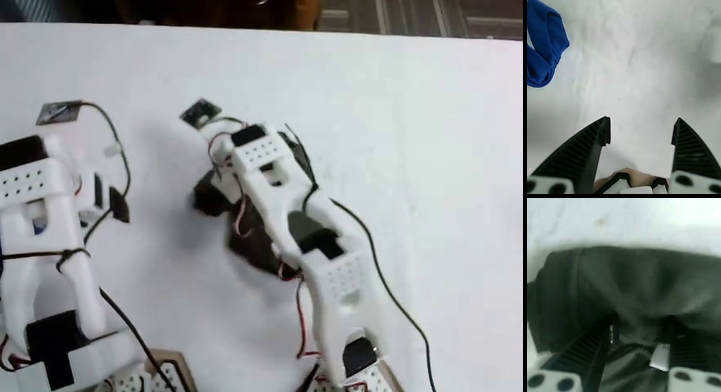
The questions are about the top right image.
nearer the camera? the surface at column 547, row 93 or the surface at column 610, row 166
Answer in a sentence.
Looking at the surface at column 547, row 93 and the surface at column 610, row 166, the camera sits closer to the surface at column 547, row 93.
From the camera, how far is the surface at column 601, row 75? Answer in a sentence.
Relative to the camera, the surface at column 601, row 75 sits at a depth of 19.6 cm.
Could you estimate how far the surface at column 663, row 58 is from the camera? Answer in a sentence.
The image puts the surface at column 663, row 58 at a depth of 19.1 cm.
I want to know how far the surface at column 638, row 104 is from the camera. Answer in a sentence.
The estimated depth of the surface at column 638, row 104 from the camera is 21.1 cm.
How far does the surface at column 676, row 178 lie from the point of view of this shot? Answer in a sentence.
By my estimate, the surface at column 676, row 178 is 7.7 cm from the camera.
